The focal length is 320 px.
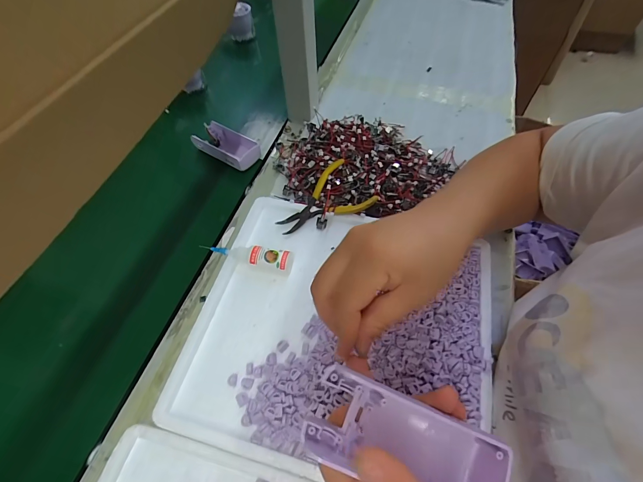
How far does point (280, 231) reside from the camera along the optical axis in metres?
0.365

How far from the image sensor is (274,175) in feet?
1.470

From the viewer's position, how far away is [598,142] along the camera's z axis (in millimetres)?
255

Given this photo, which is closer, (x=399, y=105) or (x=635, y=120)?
(x=635, y=120)

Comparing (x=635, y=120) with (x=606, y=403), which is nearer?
(x=606, y=403)

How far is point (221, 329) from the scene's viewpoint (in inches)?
12.34

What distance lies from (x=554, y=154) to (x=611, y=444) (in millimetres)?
233

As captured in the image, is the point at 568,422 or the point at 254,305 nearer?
the point at 568,422

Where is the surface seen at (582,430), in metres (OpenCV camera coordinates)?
(0.139, 0.100, 0.168)

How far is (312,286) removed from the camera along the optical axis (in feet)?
0.736

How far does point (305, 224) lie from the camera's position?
1.217ft

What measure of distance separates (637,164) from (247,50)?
702mm

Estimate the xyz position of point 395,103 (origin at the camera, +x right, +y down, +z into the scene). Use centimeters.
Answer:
(12.1, -22.4, 51.4)

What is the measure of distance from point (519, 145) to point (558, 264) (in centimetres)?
71.3

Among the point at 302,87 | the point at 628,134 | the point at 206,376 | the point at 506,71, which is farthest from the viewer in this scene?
the point at 506,71

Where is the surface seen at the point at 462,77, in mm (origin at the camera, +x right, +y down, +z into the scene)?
(452, -525, 1015)

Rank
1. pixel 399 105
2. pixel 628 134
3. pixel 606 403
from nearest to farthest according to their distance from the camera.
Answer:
pixel 606 403, pixel 628 134, pixel 399 105

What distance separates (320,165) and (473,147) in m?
0.250

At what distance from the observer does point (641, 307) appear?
17.1 cm

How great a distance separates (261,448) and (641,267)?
28.6cm

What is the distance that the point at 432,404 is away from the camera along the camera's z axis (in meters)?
0.187

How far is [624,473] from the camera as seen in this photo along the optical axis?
0.150 meters

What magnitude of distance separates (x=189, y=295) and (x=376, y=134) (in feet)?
0.988
